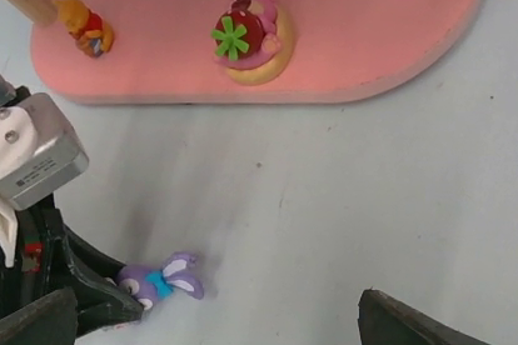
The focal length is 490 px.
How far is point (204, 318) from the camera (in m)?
0.350
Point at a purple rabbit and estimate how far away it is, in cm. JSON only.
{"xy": [149, 285], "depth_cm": 34.0}
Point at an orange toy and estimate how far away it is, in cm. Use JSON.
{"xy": [94, 35], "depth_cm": 40.4}
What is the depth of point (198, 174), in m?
0.383
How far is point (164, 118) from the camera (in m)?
0.412
